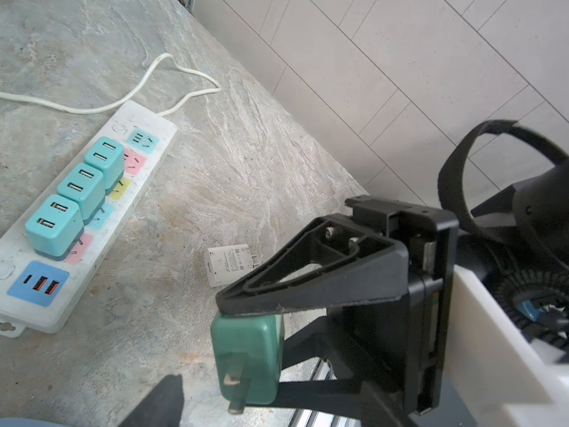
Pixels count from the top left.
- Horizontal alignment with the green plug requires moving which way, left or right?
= left
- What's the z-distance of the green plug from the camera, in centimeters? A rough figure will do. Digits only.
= 13
